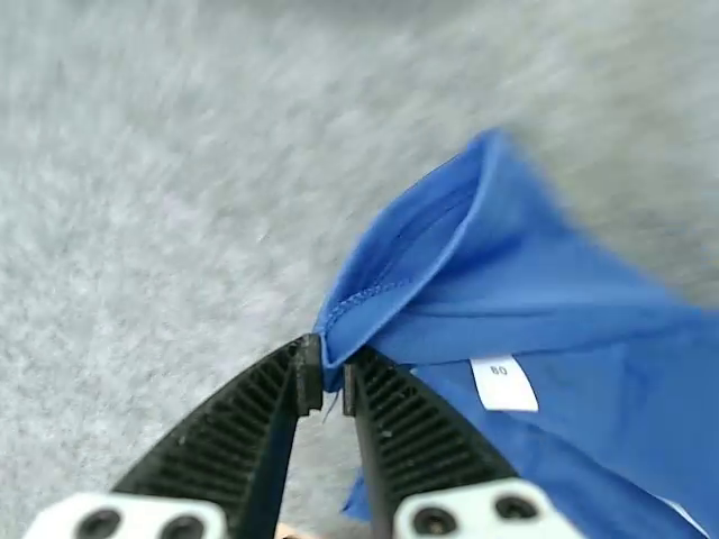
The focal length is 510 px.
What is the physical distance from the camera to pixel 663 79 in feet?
0.677

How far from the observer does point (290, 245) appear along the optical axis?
221mm

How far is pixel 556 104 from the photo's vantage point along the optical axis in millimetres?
209

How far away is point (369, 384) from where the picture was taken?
0.112 metres

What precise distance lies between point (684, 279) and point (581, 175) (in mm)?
69

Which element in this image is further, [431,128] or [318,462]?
[318,462]

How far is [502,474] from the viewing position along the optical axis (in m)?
0.082

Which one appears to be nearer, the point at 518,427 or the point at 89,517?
the point at 89,517

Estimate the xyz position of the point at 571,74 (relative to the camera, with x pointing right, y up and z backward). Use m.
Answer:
(0.090, 0.076, -0.206)

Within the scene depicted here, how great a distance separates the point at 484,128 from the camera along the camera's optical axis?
21.1 centimetres

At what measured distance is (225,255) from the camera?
0.222 m

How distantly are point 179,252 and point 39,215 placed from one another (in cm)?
6.0

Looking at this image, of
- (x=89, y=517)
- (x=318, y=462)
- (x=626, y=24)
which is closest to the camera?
(x=89, y=517)

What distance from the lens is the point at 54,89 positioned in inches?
8.09

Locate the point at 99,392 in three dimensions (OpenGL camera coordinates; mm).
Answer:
(-113, -59, -236)

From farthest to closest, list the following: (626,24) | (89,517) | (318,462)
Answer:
(318,462)
(626,24)
(89,517)

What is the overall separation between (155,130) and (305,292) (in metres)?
0.091

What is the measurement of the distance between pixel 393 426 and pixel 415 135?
0.144 m

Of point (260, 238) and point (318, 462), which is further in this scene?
point (318, 462)

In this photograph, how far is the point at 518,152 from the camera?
212 mm

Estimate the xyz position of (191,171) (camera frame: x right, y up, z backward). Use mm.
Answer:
(-65, 39, -213)

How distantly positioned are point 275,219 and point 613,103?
147mm
